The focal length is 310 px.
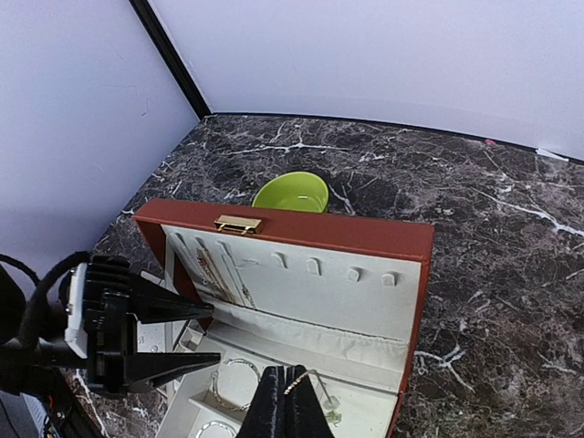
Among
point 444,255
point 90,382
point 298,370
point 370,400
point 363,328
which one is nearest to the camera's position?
point 298,370

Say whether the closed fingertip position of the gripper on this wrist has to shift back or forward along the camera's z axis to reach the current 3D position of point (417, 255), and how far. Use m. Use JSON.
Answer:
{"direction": "forward", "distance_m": 0.053}

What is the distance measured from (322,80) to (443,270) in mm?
425

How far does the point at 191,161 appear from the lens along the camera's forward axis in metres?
0.693

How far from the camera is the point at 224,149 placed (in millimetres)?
674

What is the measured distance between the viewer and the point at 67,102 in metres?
0.543

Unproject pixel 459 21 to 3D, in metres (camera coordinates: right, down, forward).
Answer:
(0.259, -0.292, 0.346)

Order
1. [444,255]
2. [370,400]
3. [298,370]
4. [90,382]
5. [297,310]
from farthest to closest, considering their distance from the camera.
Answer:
[444,255] > [370,400] > [297,310] > [90,382] > [298,370]

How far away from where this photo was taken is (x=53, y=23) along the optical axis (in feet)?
1.481

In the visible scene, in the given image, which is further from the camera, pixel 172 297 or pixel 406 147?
pixel 406 147

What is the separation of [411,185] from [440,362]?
0.263m

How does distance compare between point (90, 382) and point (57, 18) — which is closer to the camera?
point (90, 382)

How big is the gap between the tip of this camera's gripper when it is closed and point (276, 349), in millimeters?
224

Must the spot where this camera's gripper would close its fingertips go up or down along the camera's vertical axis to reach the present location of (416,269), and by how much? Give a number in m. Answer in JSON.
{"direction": "up", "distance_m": 0.023}

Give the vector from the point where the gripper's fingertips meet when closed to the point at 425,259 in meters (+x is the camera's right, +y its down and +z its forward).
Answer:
(0.070, -0.032, 0.051)

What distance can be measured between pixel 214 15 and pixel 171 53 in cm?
20.2

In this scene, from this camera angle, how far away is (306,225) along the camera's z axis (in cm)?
18.5

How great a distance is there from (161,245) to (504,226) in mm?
419

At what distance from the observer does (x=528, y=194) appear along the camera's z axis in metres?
0.362

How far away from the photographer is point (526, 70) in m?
0.335

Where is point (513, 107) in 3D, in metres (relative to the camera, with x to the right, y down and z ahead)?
(0.377, -0.185, 0.394)

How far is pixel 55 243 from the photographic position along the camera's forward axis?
0.588 m

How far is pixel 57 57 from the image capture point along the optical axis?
0.488 meters

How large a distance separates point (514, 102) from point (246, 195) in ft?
1.617

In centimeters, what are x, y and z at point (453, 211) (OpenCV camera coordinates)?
(23.9, -1.2, 39.5)

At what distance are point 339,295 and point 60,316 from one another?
21.4 cm

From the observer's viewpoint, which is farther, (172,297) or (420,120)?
(420,120)
